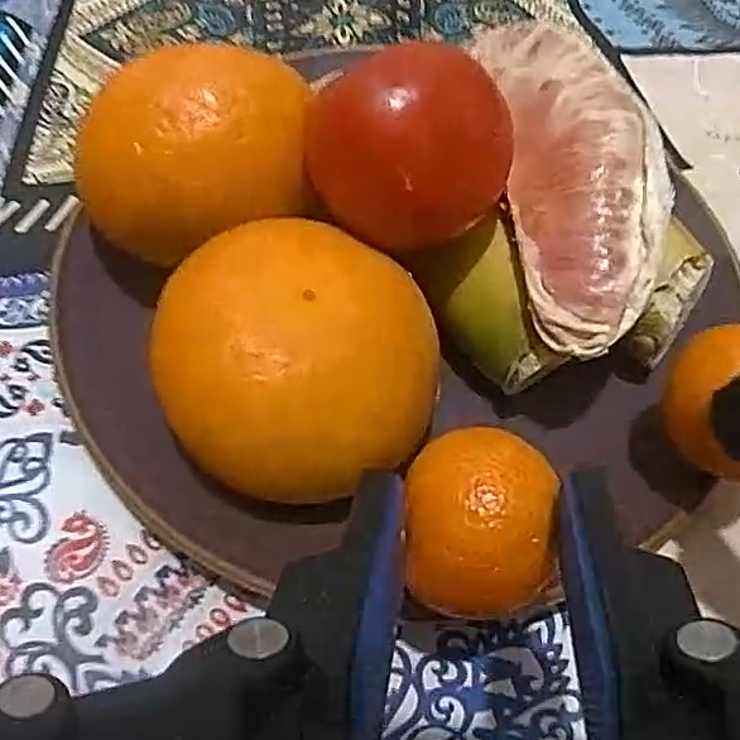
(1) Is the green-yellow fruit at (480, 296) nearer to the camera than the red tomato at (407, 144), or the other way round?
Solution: red tomato
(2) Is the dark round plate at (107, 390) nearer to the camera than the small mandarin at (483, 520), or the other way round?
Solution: small mandarin
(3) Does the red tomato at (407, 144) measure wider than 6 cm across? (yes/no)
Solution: No.
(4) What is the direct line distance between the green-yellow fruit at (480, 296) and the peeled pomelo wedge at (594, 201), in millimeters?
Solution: 36
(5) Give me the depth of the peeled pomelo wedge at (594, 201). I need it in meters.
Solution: 0.182
